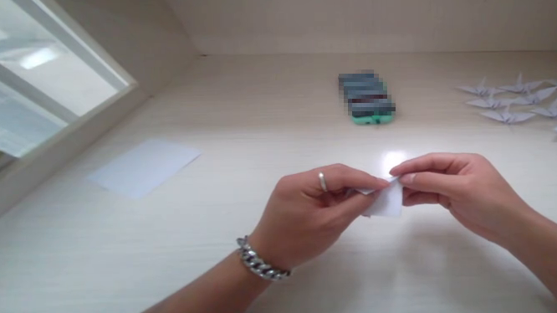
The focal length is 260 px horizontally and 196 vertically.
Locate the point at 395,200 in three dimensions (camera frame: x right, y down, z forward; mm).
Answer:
(101, 55, 230)

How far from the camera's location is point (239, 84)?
65.5cm

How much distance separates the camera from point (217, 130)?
0.474 metres

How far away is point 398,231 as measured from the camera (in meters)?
0.276

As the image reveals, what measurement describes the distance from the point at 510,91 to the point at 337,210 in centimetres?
42.5

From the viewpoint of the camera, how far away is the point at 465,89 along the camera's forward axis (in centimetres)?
38.4

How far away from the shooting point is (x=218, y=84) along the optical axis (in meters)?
0.670

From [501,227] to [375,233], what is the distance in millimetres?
128

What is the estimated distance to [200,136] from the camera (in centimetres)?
47.3

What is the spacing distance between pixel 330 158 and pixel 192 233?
0.179 m

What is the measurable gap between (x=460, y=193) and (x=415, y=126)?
21.4 centimetres

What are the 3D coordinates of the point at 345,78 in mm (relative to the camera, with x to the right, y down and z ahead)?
(109, -181, 442)

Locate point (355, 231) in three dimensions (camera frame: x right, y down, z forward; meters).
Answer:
(0.080, 0.104, 0.290)

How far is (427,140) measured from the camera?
34.2cm

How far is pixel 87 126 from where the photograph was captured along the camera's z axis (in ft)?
1.626

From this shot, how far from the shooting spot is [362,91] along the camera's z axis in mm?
396
